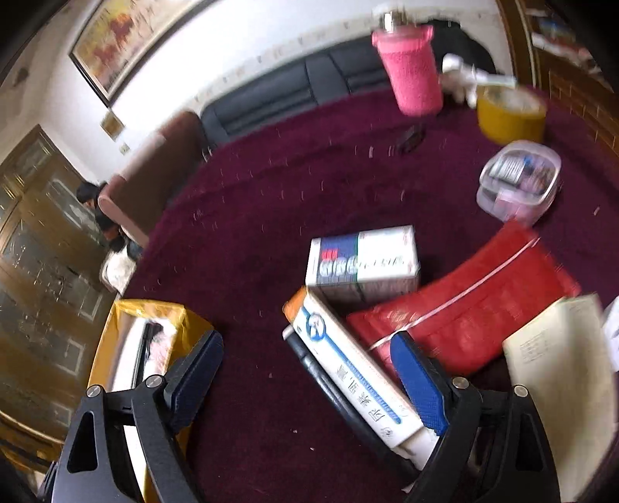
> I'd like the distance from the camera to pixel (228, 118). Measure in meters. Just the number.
1.224
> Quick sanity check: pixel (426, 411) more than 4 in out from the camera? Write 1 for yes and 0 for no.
0
